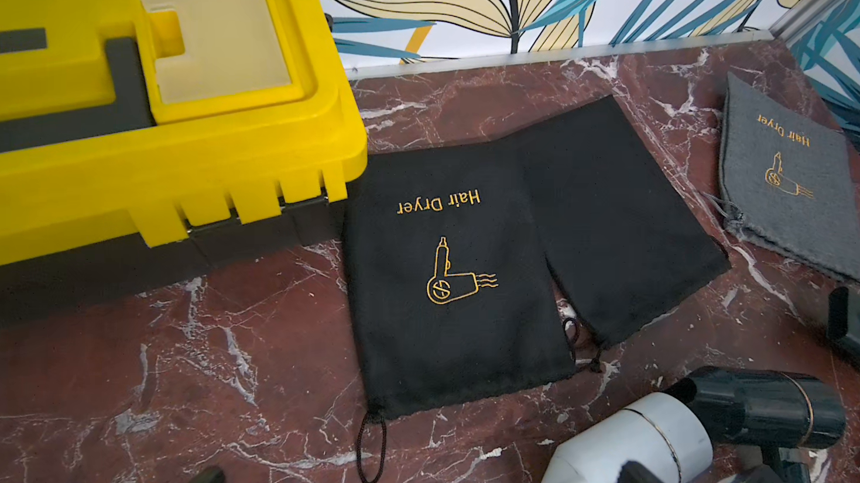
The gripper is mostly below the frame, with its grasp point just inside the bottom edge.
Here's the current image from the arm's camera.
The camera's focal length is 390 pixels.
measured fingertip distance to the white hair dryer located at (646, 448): 283 mm.
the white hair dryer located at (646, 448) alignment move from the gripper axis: 172 mm to the right and 171 mm down.
